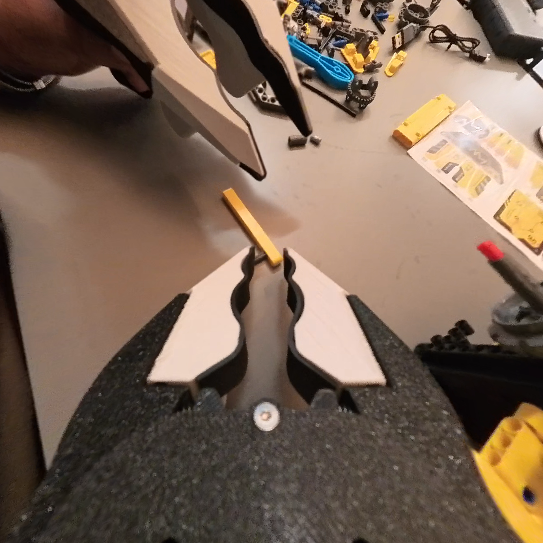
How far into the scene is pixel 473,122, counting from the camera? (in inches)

Around 9.9 in.

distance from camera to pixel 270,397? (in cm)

14.2 cm.

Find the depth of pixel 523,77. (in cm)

About 29.3 cm.

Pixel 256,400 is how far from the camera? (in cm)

Estimated at 14.0 cm.

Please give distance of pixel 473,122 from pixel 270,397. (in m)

About 0.348 m, straight-line.

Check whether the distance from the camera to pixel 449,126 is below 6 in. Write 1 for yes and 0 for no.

0

